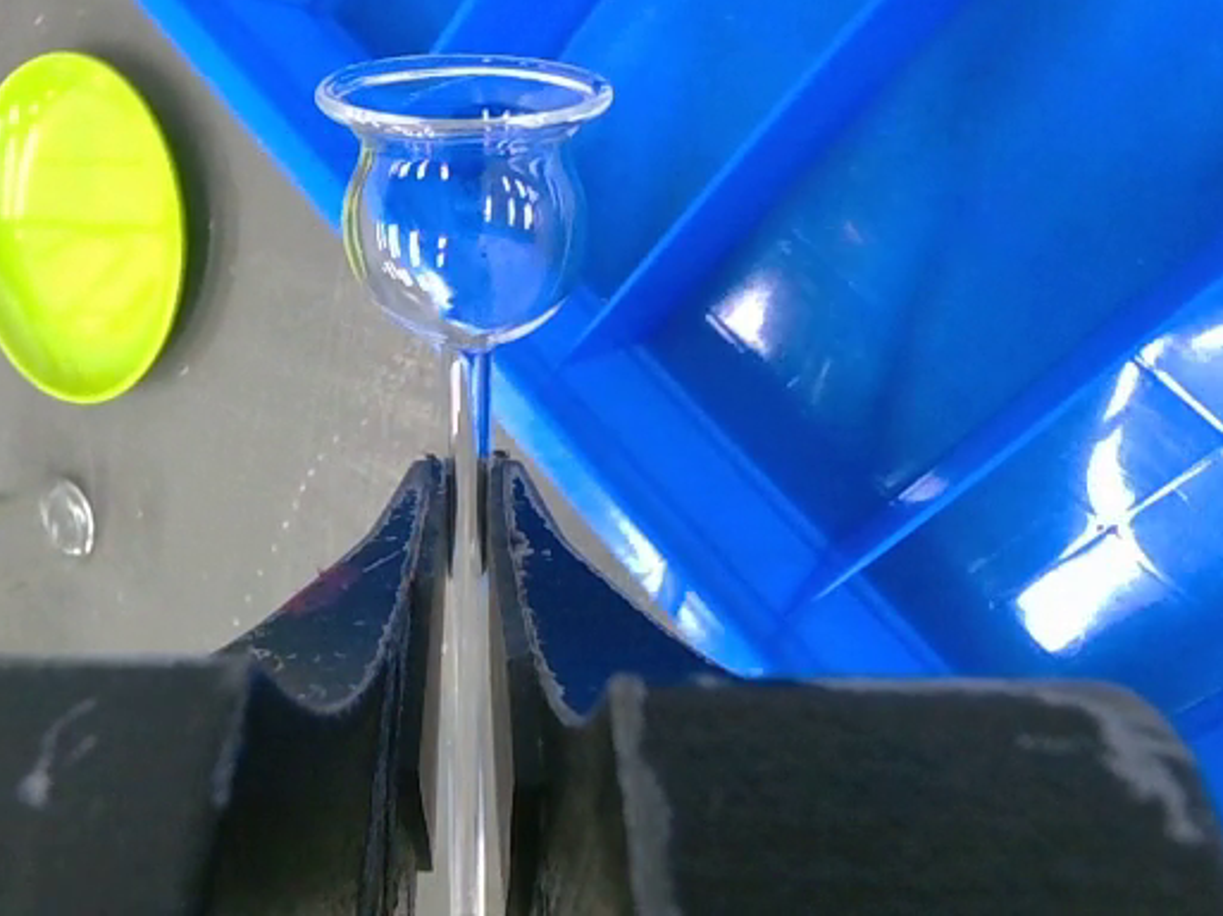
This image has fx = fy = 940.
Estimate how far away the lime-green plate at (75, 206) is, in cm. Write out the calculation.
Physical size ≈ 15.1 cm
Edge pixels: (75, 53), (75, 401)
Size in pixels = 401 − 53 = 348 px
Distance = focal length × physical size / size in pixels = 940 × 15.1 / 348 = 40.8 cm
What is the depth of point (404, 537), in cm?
10.6
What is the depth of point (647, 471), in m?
0.227
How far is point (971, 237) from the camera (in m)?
0.239
